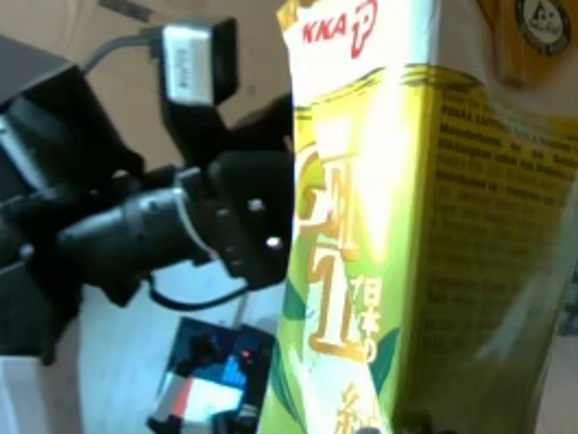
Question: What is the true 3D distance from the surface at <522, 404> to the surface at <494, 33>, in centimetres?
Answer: 5.9cm

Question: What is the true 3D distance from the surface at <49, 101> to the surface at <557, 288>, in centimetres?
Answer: 34.5cm

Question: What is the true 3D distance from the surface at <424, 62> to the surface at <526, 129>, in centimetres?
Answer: 1.8cm

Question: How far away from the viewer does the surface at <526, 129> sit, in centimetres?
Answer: 9.3cm

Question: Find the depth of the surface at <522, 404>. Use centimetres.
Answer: 10.9cm

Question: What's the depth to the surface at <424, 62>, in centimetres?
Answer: 8.6cm

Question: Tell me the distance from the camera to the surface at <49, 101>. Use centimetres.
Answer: 39.9cm

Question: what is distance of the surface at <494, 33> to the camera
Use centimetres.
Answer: 8.8cm

